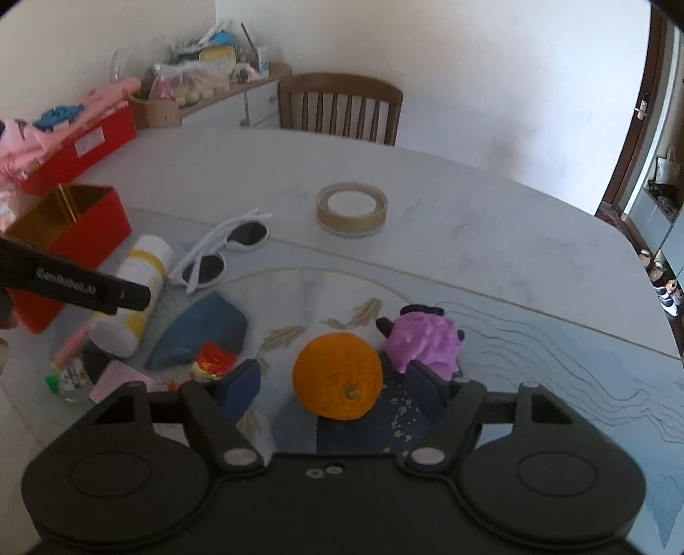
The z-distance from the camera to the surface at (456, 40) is 0.739 m.
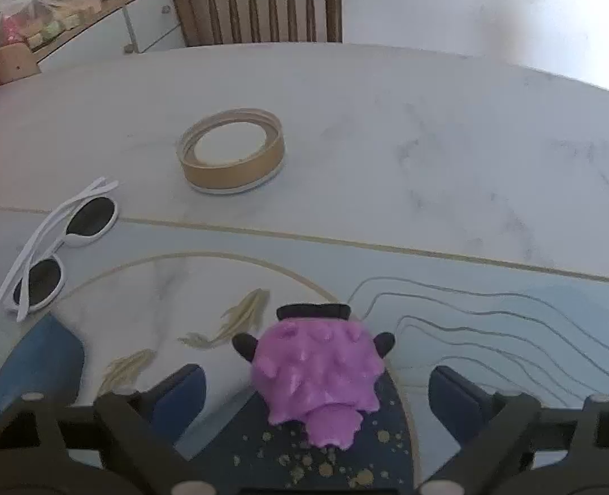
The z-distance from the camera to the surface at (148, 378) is 0.197 m.
